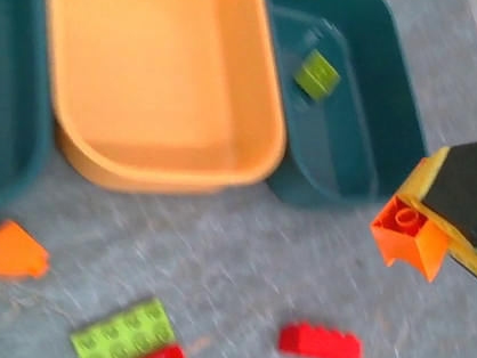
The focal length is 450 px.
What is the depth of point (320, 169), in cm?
44.3
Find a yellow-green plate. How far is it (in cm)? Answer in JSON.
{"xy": [122, 338], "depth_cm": 30.4}
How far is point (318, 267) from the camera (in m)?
0.42
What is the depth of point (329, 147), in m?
0.46
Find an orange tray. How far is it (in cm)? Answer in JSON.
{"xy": [161, 60], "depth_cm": 38.3}
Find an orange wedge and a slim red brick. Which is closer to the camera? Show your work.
Orange wedge: pixel (9, 252), depth ≈ 26.3 cm
Slim red brick: pixel (320, 341), depth ≈ 35.7 cm
Compare the depths: 26.3 < 35.7
Closer to the camera: orange wedge
